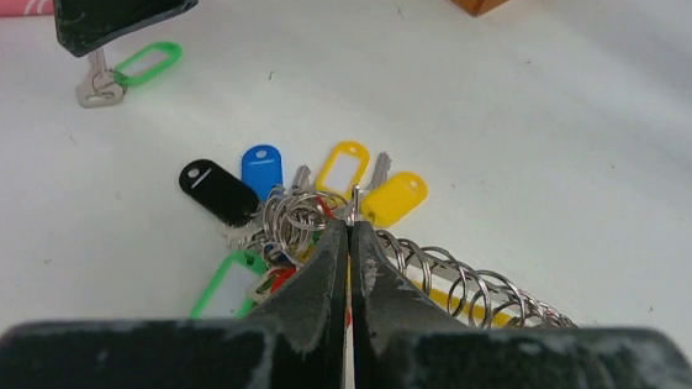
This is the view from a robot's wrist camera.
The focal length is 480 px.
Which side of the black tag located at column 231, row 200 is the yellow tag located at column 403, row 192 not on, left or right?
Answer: Left
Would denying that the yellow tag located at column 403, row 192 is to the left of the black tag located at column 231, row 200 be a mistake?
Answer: No
